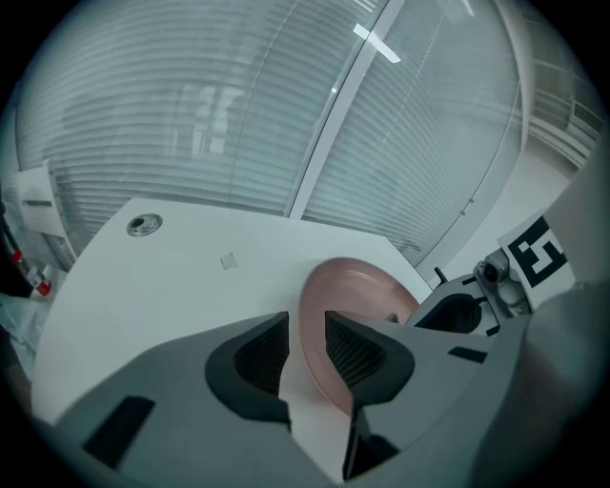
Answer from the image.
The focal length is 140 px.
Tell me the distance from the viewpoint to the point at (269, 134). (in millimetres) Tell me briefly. Looks like 240mm.
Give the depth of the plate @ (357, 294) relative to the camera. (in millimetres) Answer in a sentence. The camera is 232mm from the plate @ (357, 294).
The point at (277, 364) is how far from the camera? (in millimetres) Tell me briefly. 88mm, roughly.
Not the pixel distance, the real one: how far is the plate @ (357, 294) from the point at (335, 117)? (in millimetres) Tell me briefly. About 342mm apart.
